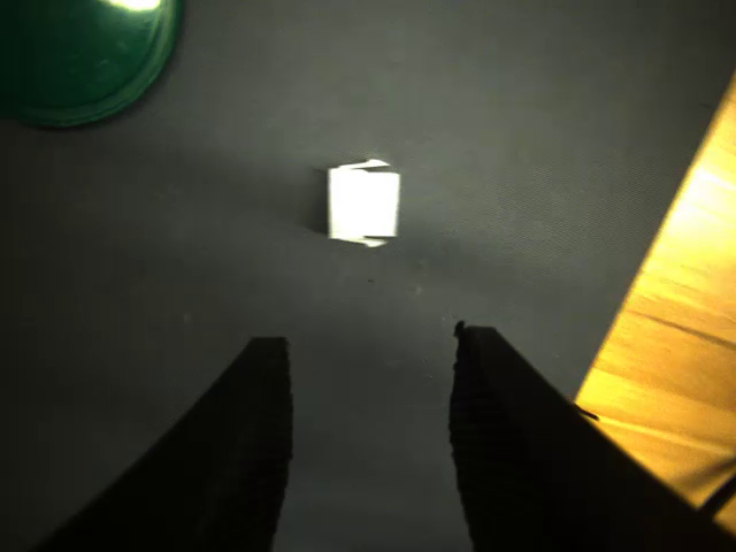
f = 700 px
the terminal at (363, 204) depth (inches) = 8.3
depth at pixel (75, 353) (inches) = 8.6
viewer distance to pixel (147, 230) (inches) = 8.4
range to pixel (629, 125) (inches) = 8.9
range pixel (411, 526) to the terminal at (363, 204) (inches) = 4.5
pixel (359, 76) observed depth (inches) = 8.3
